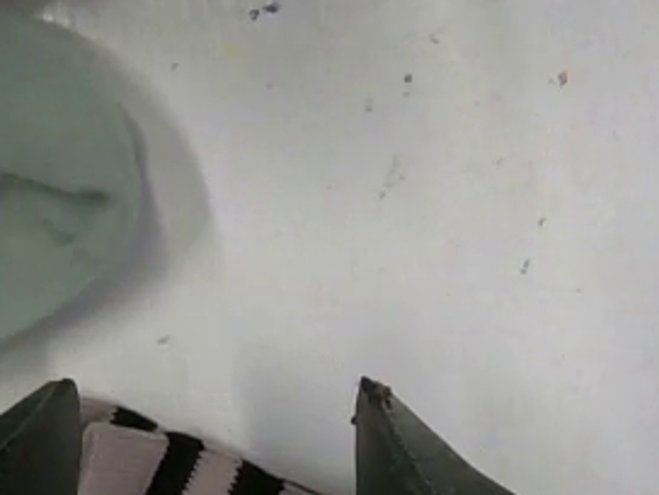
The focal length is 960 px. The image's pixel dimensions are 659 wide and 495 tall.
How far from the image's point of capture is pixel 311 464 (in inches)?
8.47

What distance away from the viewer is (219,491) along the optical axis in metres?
0.21

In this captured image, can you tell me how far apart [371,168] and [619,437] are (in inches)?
3.17

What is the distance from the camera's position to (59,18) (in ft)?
0.66

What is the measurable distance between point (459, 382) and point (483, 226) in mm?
35

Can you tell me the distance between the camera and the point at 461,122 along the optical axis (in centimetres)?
20.5

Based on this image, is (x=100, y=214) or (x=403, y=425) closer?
(x=403, y=425)

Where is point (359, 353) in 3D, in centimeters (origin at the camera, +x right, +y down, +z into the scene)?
(0.6, 2.3, 21.1)

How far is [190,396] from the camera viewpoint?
8.39 inches

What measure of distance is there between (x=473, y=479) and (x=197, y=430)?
11.9 centimetres

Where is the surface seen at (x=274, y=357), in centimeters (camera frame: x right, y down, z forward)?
(-1.2, 2.5, 21.2)

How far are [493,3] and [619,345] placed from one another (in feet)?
0.25

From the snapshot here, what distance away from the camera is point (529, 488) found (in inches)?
8.47

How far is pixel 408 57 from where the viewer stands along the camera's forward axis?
20.3 centimetres

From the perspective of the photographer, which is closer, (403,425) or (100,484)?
(403,425)

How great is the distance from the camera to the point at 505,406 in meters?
0.21

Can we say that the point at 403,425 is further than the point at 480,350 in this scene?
No

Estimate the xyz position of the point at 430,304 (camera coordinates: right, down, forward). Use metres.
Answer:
(0.022, 0.013, 0.210)

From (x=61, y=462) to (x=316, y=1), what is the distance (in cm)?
11.3

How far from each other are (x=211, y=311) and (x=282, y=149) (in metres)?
0.04

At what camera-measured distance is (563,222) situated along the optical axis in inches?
8.16
